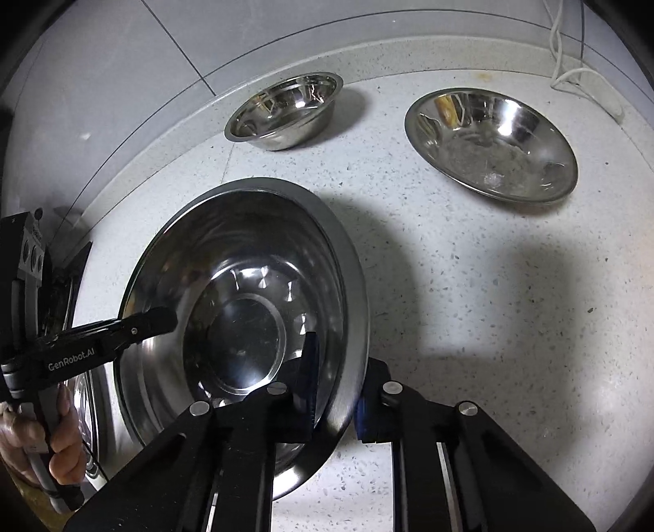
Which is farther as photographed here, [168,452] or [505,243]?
[505,243]

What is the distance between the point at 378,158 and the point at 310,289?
0.112 metres

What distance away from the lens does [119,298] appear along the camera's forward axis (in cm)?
23.1

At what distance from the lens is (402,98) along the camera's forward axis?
0.200 m

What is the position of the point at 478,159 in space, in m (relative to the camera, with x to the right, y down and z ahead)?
(0.105, -0.082, 0.141)

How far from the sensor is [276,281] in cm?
15.6

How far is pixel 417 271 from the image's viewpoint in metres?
0.132

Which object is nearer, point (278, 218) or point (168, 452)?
point (168, 452)

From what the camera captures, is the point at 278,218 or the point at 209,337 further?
the point at 209,337

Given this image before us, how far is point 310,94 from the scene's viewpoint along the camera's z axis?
8.35 inches

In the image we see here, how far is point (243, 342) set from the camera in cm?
14.9

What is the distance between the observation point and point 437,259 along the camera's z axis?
13.1 cm

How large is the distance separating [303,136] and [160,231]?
14.5cm

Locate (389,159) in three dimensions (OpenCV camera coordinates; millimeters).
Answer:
(46, -87, 170)

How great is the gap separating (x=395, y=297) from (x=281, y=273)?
0.231 ft

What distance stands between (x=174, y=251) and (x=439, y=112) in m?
0.217

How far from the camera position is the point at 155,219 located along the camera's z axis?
0.261 meters

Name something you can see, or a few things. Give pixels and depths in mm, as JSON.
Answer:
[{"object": "small steel bowl", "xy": [286, 108], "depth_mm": 227}, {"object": "wider steel bowl", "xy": [490, 143], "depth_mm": 138}]
